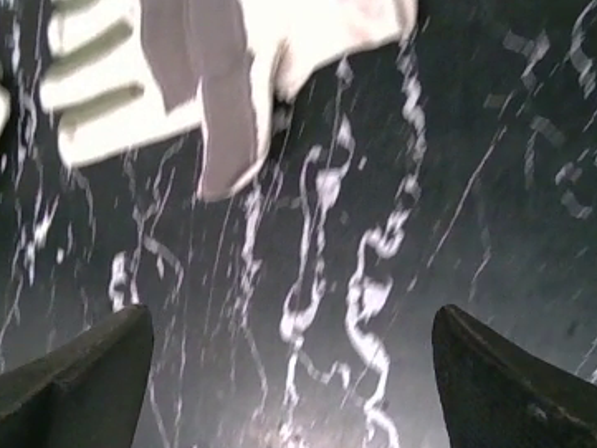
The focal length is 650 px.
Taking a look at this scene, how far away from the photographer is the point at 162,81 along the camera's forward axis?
38.2cm

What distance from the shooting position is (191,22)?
14.43 inches

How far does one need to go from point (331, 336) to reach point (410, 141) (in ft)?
0.357

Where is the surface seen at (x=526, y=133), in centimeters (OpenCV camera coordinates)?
(10.3, -4.1, 29.2)

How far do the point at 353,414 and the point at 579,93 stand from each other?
0.189 meters

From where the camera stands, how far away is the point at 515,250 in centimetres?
29.4

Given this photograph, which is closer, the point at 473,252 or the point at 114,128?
the point at 473,252

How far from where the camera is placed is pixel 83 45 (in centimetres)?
41.5

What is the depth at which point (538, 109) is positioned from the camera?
28.9cm

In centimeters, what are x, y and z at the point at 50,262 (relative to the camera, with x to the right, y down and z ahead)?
(-17.2, 2.6, 45.0)

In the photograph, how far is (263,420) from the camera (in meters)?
0.362

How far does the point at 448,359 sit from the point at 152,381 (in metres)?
0.305

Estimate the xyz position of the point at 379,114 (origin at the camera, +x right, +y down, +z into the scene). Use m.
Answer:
(0.041, -0.055, 0.328)

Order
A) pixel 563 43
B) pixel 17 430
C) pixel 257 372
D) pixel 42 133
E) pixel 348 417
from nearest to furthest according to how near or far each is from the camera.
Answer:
1. pixel 17 430
2. pixel 563 43
3. pixel 348 417
4. pixel 257 372
5. pixel 42 133

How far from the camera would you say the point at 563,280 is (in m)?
0.284

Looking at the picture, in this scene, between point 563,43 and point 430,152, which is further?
point 430,152

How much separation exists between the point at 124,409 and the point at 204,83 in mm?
270

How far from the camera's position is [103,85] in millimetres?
407

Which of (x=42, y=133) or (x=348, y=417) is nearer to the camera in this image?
(x=348, y=417)

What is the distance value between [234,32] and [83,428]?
0.284m

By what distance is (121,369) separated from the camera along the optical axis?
121mm

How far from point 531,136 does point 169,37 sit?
210 mm

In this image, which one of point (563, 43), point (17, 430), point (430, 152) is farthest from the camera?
point (430, 152)
